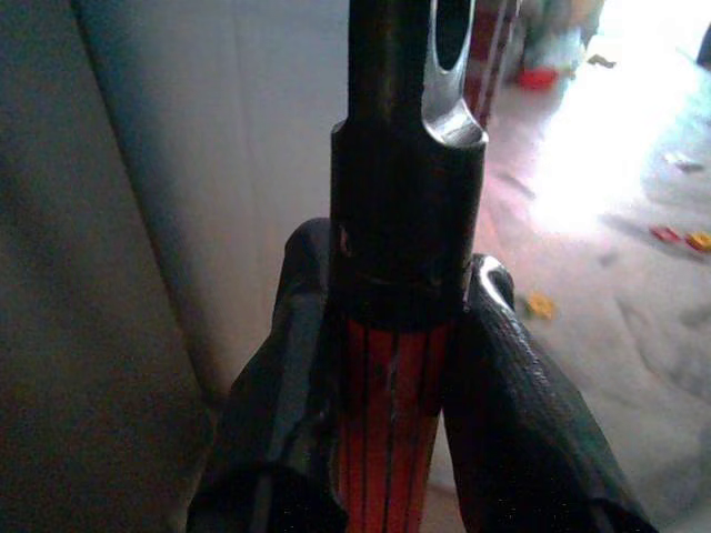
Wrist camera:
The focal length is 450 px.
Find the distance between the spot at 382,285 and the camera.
The camera sees the spot at 382,285 at a depth of 0.069 meters.
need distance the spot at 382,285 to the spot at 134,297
The distance from the spot at 382,285 to the spot at 134,297 is 0.512 meters.
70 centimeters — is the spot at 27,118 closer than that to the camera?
yes
